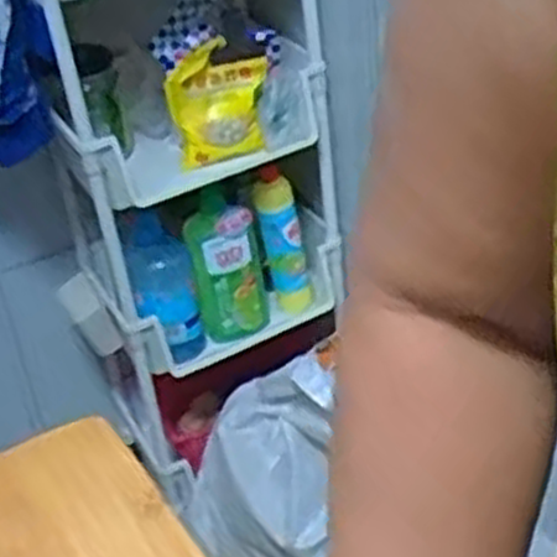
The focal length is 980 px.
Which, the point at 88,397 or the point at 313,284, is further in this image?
the point at 88,397

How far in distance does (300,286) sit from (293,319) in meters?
0.056

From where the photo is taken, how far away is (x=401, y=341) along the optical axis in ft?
1.176

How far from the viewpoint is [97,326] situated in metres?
1.384

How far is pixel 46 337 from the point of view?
1547 mm

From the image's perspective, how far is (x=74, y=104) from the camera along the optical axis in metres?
1.181

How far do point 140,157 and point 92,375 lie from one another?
434 millimetres

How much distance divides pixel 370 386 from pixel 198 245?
3.239 ft

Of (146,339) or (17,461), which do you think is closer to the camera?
(17,461)

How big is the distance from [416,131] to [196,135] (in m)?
0.971

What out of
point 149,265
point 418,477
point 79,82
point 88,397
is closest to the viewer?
point 418,477

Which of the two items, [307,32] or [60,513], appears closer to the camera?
[60,513]

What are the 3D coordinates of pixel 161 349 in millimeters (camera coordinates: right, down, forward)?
(-159, 96, 1348)

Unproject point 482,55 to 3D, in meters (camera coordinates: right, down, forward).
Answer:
(0.057, -0.062, 0.272)

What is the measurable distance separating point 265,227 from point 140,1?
34.8cm

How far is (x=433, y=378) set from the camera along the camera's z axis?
0.358 metres

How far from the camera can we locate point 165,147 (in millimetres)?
1356

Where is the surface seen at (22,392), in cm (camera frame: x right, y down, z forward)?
(-39.8, 17.8, 154.9)

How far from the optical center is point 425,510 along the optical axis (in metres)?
0.356

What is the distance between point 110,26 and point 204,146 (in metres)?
0.192

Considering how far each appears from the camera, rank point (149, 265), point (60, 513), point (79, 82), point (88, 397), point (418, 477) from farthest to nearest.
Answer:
point (88, 397), point (149, 265), point (79, 82), point (60, 513), point (418, 477)

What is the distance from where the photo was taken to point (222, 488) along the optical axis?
1.403 meters

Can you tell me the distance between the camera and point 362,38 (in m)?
1.271
